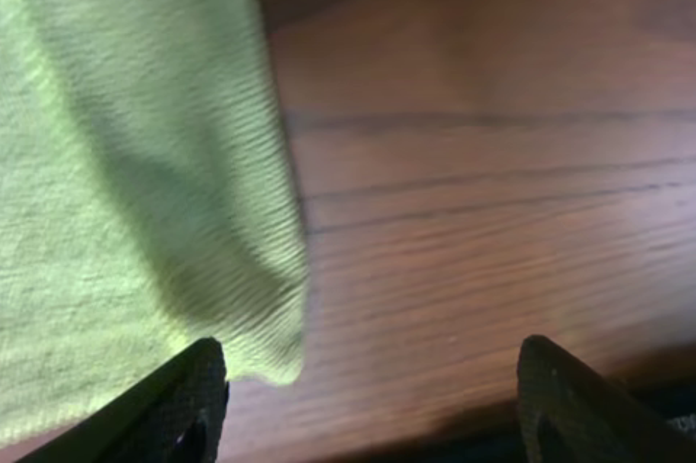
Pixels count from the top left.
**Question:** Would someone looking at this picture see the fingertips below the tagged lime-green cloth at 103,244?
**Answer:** yes

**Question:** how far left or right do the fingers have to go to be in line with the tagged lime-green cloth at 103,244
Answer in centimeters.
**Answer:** left 7

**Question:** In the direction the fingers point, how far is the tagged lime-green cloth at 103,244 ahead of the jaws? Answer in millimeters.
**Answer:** 40

